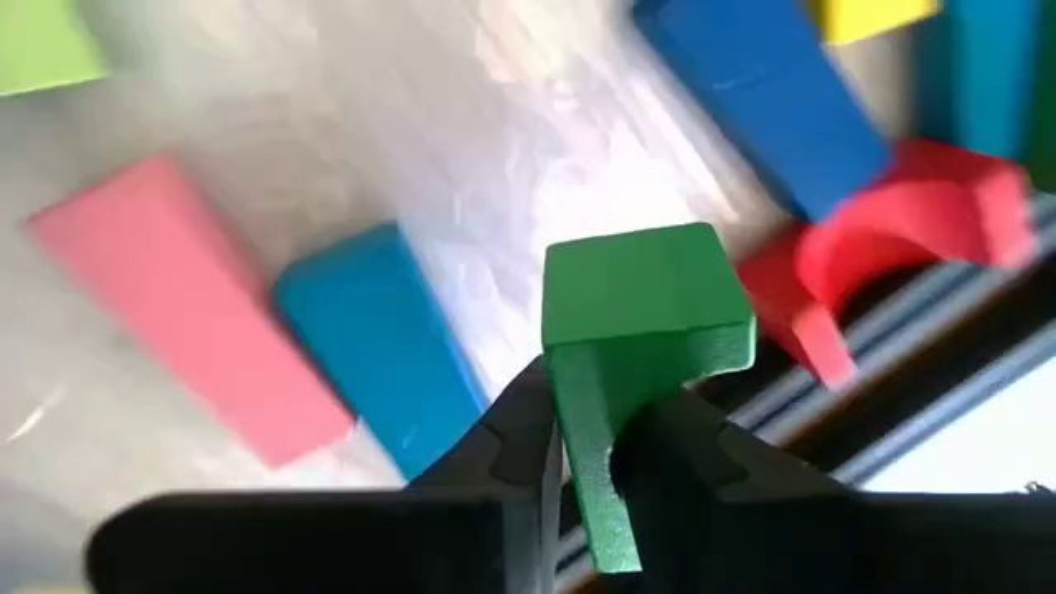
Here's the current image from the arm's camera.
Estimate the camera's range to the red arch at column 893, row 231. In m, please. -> ~0.140 m.
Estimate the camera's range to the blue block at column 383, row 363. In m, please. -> ~0.126 m.
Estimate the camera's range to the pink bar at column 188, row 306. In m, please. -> ~0.109 m.
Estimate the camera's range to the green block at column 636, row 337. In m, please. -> ~0.074 m.
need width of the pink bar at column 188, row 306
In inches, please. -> ~1.1 in.
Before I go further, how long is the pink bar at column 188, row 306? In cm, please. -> ~7.3 cm.
